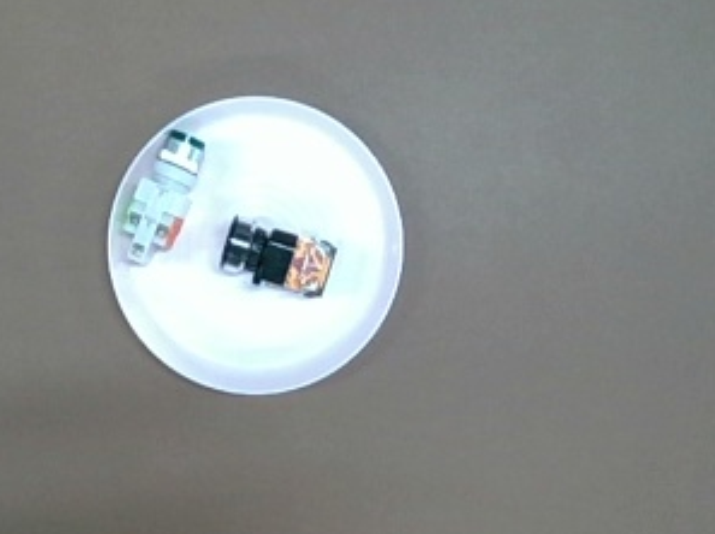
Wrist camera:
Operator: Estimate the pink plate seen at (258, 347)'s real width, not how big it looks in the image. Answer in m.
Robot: That'd be about 0.184 metres.
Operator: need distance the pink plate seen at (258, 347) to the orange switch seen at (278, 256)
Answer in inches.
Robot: It comes to 2.6 inches.
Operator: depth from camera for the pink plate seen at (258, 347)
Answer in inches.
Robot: Close to 23.8 inches.
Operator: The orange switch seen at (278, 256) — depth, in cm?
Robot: Around 56.9 centimetres.
